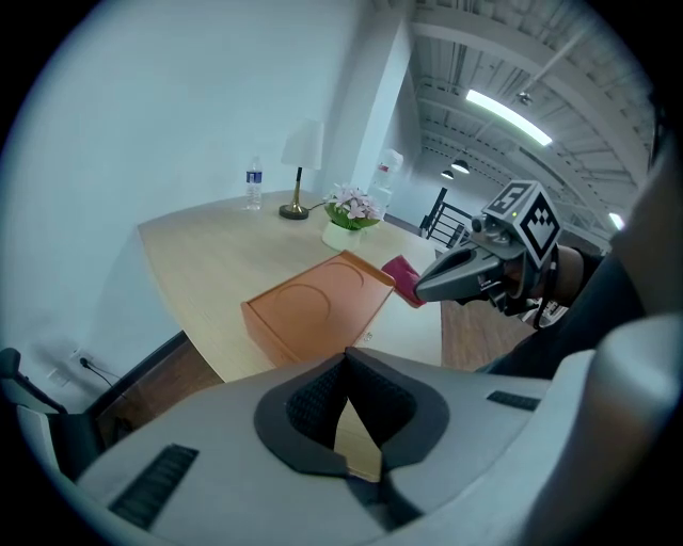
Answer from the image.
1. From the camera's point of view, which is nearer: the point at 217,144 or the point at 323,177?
the point at 217,144
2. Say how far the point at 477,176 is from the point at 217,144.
5.799 meters
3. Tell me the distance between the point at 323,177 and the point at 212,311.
1.420 meters
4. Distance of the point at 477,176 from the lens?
3.455 meters
